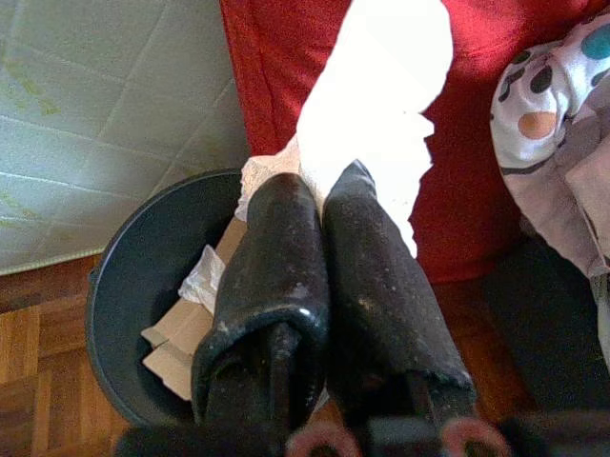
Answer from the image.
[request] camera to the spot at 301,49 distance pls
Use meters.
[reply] Approx. 0.264 meters.
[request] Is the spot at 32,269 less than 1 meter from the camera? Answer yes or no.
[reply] Yes.
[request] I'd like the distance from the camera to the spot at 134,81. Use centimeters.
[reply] Approx. 41.1 centimeters.
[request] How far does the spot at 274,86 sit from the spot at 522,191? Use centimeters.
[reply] Approx. 23.7 centimeters.
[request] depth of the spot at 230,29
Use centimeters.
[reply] Approx. 28.2 centimeters.
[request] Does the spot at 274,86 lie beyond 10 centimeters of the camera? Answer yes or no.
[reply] Yes.
